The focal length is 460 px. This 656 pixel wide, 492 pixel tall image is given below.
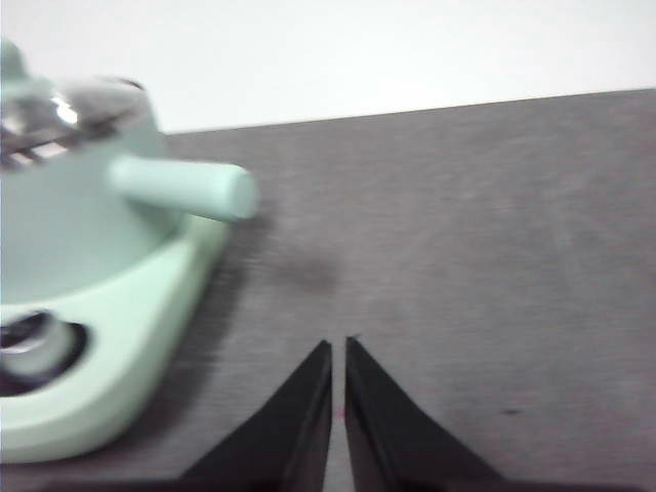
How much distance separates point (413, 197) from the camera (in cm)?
45.7

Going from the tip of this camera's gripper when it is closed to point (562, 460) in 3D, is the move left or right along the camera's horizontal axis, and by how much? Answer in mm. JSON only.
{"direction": "right", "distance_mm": 105}

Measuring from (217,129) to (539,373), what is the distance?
59.6cm

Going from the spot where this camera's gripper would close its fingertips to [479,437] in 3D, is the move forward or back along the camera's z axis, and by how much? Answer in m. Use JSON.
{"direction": "forward", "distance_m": 0.110}

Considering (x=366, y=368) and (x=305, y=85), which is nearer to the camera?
(x=366, y=368)

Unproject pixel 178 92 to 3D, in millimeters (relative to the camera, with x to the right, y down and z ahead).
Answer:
(-235, -227, 693)

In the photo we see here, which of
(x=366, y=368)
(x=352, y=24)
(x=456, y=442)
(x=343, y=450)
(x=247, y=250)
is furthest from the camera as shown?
(x=352, y=24)

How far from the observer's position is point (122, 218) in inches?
11.15

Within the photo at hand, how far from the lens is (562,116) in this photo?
59.8cm

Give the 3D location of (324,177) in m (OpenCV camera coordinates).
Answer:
(-0.013, -0.075, 0.519)

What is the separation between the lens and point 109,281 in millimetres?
290

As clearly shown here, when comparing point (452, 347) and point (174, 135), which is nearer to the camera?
point (452, 347)

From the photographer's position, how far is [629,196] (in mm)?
413

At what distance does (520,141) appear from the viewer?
54.3 cm

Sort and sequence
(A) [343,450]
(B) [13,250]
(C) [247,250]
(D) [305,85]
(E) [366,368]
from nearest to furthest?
(E) [366,368], (A) [343,450], (B) [13,250], (C) [247,250], (D) [305,85]

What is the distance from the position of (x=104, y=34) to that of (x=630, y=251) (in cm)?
69.7

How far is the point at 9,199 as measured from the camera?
24.8 cm

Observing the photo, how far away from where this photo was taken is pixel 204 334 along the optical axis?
320 millimetres

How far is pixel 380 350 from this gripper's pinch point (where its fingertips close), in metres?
0.17

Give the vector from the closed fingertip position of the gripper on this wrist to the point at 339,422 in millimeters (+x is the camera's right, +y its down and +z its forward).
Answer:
(1, 66, 126)

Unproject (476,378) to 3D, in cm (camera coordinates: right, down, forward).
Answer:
(7.9, 7.6, 26.3)

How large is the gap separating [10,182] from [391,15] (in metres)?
0.53

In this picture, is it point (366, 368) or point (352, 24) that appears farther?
point (352, 24)

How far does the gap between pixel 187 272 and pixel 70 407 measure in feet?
0.35

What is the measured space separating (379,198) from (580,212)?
0.18 meters

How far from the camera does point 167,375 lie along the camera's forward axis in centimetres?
29.2

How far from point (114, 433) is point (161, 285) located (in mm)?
84
